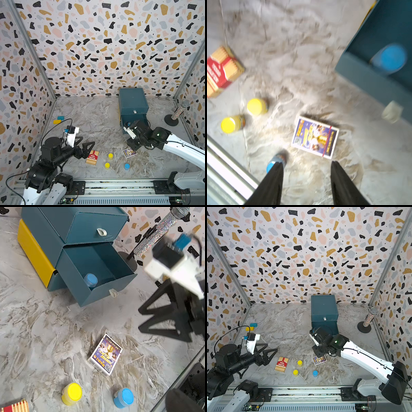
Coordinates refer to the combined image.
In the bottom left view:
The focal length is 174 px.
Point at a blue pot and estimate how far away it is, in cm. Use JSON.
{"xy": [123, 397], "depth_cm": 37.1}
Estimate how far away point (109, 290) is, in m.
0.429
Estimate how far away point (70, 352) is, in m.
0.411
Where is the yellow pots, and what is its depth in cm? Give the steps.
Pixel: (72, 394)
Edge pixels: (62, 401), (80, 386)
Apparent size = √((80 − 62)² + (401 − 386)²) = 23 px
Actual size ≈ 4.4 cm
Depth = focal length × actual size / apparent size = 174 × 4.4 / 23 = 33.3 cm
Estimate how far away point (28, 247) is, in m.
0.493
